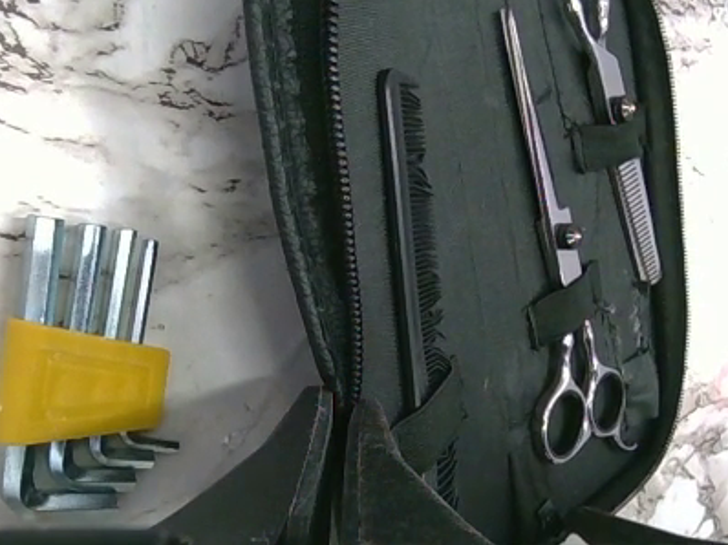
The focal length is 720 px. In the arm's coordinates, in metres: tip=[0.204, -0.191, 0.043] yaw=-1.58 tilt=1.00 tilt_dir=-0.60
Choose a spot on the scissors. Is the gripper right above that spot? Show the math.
Scissors: at (591, 405)
Going straight down, the gripper lands at: (252, 394)
Gap right in the picture: about 0.122 m
Gap up in the picture: about -0.018 m
Picture right, in the arm's axes = (cos(yaw), sin(yaw)) = (cos(-1.58), sin(-1.58)) = (-0.009, -1.000)
Picture up, in the arm's axes = (-sin(yaw), cos(yaw)) = (1.000, -0.009)
Move = gap right * picture right + gap up * picture up = 0.122 * (-0.009, -1.000) + (-0.018) * (1.000, -0.009) = (-0.019, -0.122) m
Goal = tip + move = (0.204, -0.191) + (-0.019, -0.122) = (0.185, -0.313) m
Length of the move = sqrt((-0.019)^2 + (-0.122)^2) = 0.123 m
Lined up (within 0.02 m)? 0.123 >= 0.02, so no
